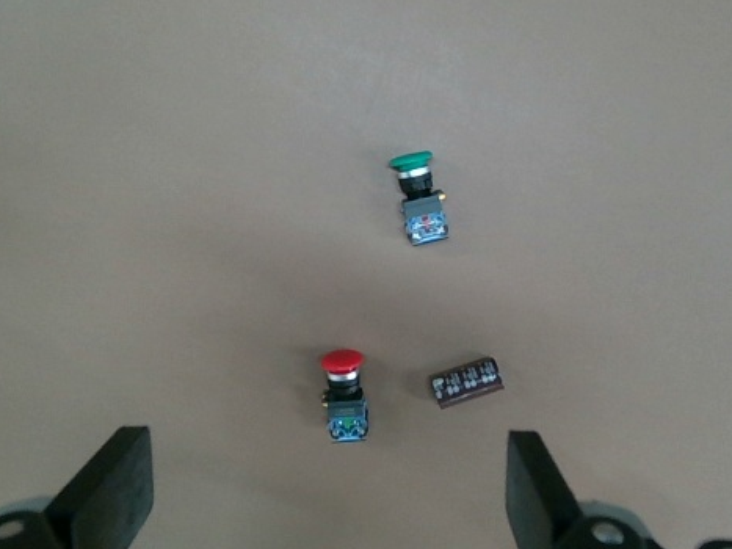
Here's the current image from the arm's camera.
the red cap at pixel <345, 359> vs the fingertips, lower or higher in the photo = higher
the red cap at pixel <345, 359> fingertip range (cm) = 38.9
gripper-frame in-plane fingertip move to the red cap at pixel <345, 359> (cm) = 1.2 to the left / 10.6 down
